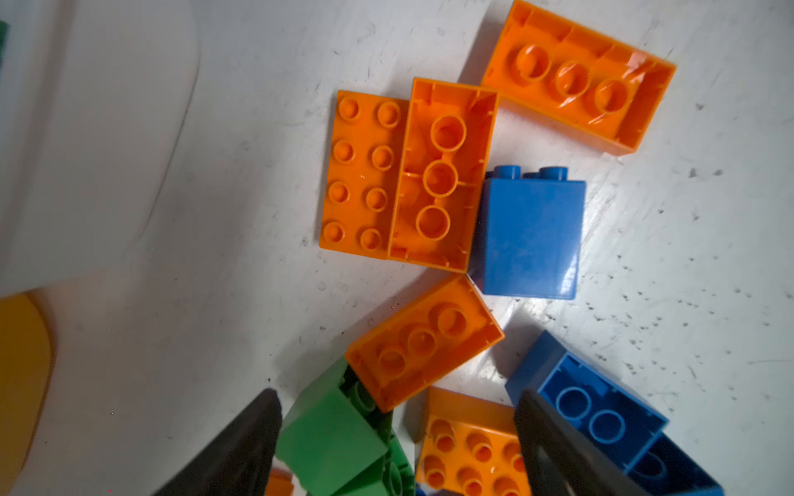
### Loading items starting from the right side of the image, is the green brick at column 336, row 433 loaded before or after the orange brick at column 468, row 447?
after

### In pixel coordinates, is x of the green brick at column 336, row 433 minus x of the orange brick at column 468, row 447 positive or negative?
negative

